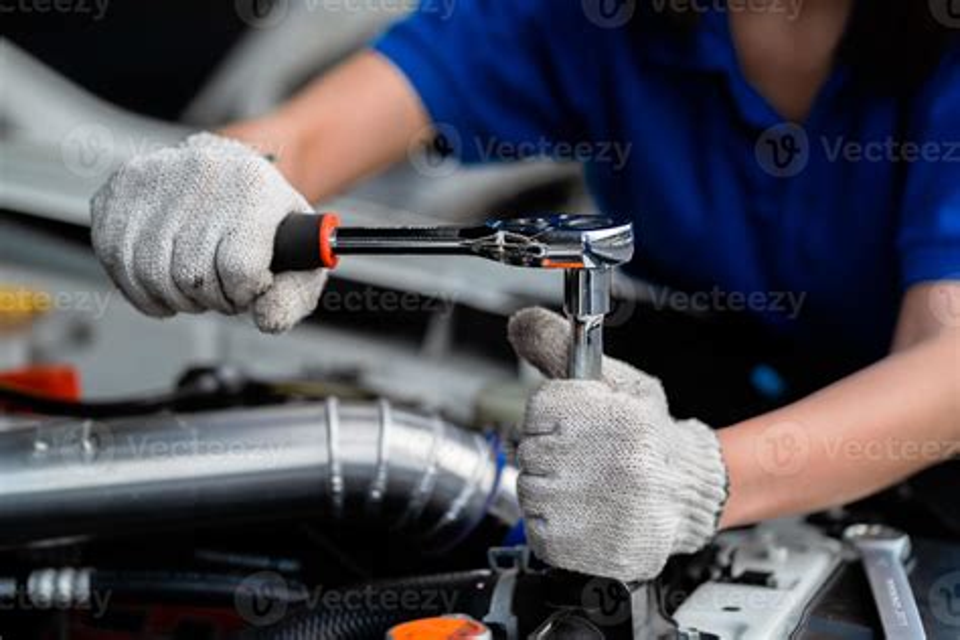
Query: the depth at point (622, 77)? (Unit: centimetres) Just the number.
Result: 115.4
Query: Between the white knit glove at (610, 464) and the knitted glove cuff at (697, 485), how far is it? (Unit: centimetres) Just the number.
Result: 5.3
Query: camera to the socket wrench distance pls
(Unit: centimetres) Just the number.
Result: 83.4
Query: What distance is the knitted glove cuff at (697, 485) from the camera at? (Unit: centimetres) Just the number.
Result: 83.1
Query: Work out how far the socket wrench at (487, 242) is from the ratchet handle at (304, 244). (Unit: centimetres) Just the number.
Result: 9.0
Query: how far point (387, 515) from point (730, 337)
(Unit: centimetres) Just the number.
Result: 37.8
